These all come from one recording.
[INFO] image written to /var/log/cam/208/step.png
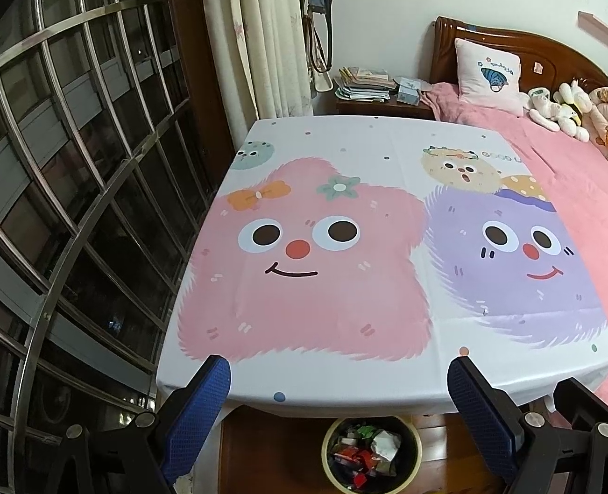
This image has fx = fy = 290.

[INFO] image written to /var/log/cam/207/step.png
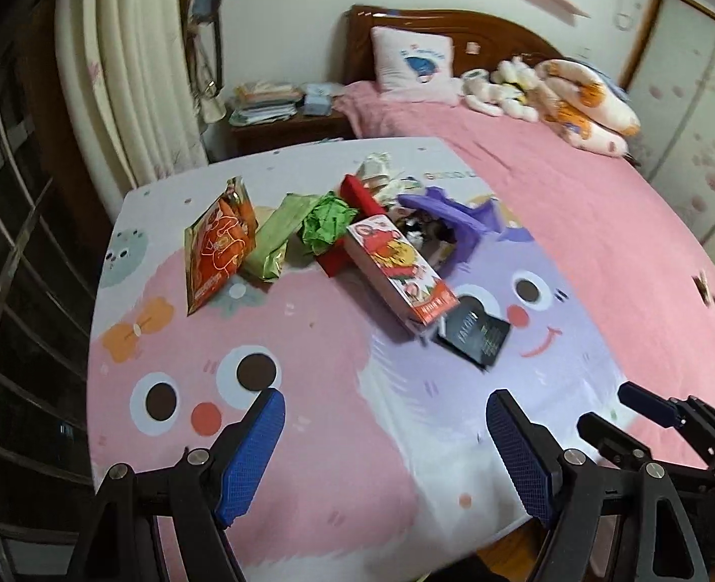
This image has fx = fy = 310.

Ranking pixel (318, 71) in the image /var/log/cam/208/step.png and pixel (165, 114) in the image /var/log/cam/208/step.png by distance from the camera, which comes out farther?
pixel (318, 71) in the image /var/log/cam/208/step.png
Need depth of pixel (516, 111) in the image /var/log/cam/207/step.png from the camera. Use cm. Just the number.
122.4
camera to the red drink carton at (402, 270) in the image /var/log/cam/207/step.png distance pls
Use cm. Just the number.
32.0
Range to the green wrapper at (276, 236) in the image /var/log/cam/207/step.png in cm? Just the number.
34.8
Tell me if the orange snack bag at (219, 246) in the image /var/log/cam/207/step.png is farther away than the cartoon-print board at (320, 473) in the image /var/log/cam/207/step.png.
yes
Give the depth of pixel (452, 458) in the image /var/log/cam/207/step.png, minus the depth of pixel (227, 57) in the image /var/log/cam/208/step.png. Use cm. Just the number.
-43.1
